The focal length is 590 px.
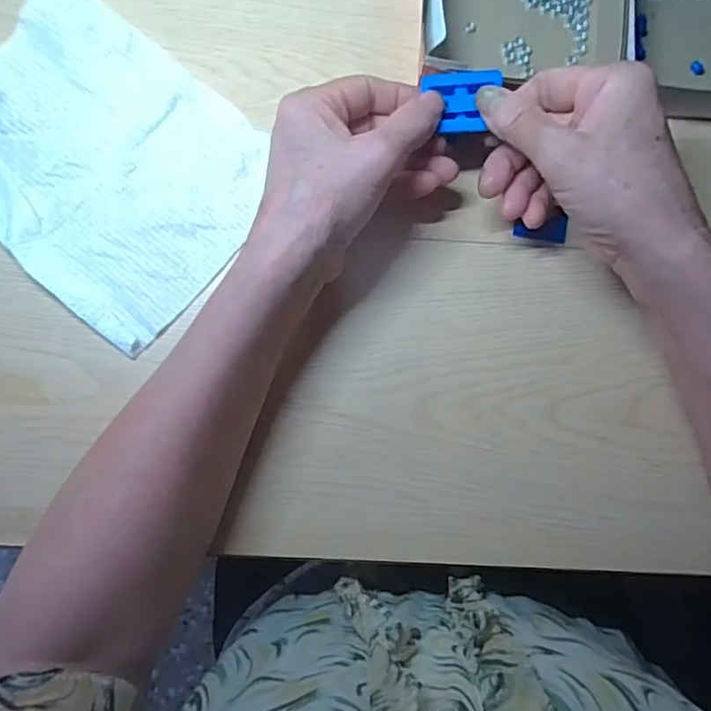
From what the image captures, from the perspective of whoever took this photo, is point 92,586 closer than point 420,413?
Yes

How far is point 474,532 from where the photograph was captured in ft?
1.15

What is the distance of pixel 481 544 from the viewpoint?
0.35 metres

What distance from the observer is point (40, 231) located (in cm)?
36.1

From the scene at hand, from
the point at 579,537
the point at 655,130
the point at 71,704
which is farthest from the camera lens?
the point at 579,537

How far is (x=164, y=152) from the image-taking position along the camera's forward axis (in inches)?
14.63

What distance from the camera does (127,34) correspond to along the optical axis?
37.1 cm

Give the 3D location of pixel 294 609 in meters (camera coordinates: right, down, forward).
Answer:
(-0.038, 0.160, 0.373)

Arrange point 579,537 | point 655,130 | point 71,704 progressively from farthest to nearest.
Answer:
1. point 579,537
2. point 655,130
3. point 71,704

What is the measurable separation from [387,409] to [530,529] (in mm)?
111

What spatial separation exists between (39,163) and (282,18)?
177mm

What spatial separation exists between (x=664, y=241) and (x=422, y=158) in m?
0.14

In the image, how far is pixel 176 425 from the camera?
0.909ft

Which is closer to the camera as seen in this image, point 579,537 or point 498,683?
point 498,683

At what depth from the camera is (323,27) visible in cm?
38.3

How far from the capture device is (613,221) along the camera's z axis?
28.5 cm

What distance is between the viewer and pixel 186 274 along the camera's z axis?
0.36 m

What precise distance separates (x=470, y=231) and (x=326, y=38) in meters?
0.16

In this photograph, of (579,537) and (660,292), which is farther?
(579,537)

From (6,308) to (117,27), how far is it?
185mm

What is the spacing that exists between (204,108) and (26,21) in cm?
11.5

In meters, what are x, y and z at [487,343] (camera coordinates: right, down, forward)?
(0.081, -0.007, 0.363)

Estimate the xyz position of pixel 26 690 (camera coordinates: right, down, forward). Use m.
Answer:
(-0.134, 0.137, 0.245)
